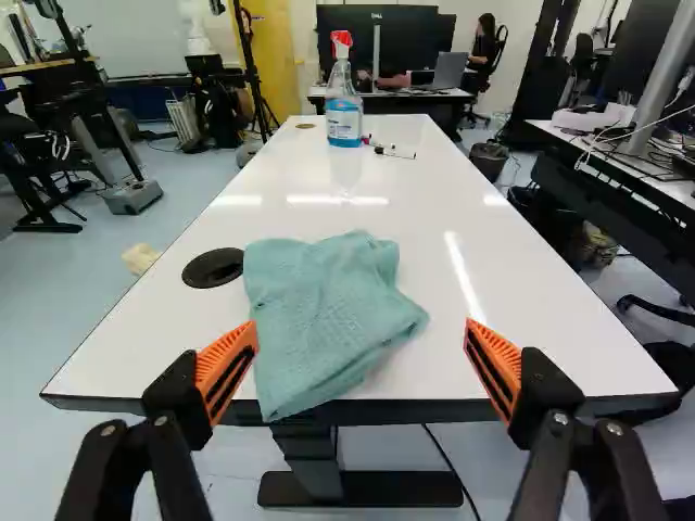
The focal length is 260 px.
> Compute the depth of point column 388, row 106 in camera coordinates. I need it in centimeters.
About 192.3 cm.
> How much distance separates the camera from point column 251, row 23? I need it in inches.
About 112.0 in.
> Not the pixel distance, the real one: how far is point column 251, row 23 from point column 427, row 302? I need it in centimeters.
About 401.1 cm.
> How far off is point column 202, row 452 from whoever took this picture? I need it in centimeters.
About 83.2 cm.
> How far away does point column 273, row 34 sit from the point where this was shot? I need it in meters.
About 3.247 m.
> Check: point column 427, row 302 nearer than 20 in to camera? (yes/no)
Yes.
